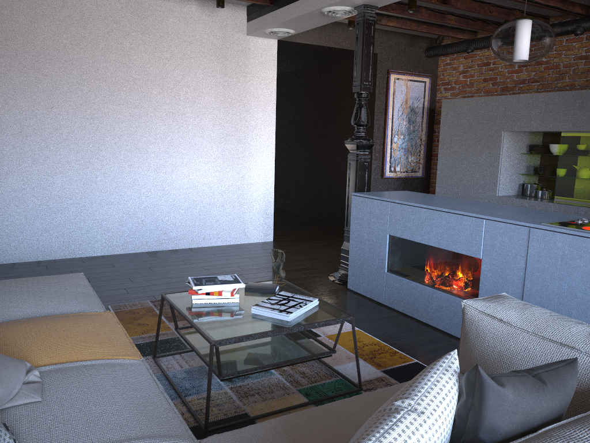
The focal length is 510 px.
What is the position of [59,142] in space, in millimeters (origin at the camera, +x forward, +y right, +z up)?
(5026, -2321, 806)

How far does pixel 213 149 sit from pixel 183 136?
37 centimetres

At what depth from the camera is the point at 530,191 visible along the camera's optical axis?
5753mm

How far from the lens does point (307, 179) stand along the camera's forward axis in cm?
849

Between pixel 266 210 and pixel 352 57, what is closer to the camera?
pixel 266 210

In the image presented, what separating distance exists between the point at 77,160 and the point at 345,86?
3.95 metres

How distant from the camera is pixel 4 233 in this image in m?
4.91

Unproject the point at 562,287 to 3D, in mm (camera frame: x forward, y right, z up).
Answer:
(2707, 1418, -332)

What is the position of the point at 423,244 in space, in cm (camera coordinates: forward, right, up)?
(361, 91, -14)

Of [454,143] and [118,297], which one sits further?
[454,143]

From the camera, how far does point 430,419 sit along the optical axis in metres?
1.08

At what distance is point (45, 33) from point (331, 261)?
3562 millimetres

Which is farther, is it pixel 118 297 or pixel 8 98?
pixel 8 98

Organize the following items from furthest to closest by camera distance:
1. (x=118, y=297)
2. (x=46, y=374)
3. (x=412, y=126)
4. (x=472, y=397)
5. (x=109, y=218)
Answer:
1. (x=412, y=126)
2. (x=109, y=218)
3. (x=118, y=297)
4. (x=46, y=374)
5. (x=472, y=397)

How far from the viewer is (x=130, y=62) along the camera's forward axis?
17.2ft

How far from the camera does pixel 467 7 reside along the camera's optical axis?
5173 millimetres

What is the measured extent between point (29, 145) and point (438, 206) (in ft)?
12.6

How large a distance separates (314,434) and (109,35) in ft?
15.6

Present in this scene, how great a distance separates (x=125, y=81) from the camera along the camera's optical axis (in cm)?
524

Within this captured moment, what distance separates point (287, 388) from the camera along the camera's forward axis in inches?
103

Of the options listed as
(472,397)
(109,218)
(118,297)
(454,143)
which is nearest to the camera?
(472,397)

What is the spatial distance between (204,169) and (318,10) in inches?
85.7

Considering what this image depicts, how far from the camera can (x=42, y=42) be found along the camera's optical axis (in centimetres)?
482
